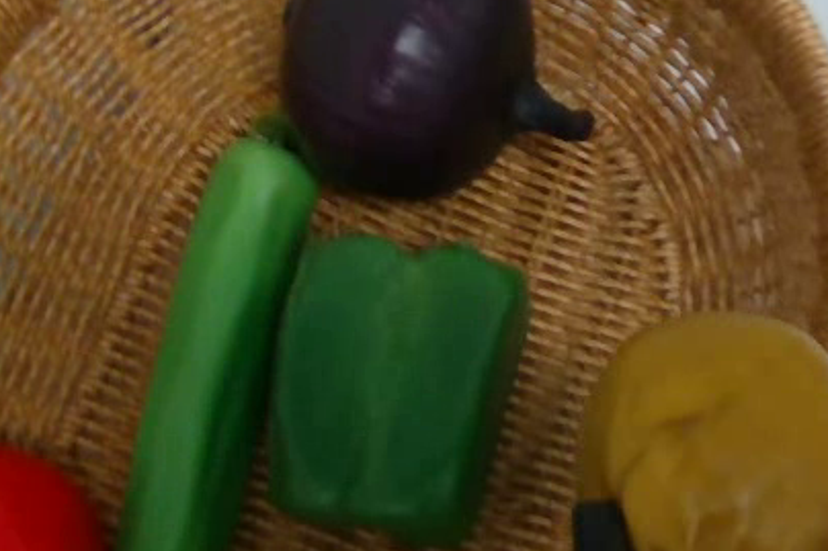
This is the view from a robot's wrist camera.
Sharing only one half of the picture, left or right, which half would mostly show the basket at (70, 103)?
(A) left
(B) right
(A)
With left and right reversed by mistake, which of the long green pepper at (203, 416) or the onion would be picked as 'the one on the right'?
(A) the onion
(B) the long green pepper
(B)
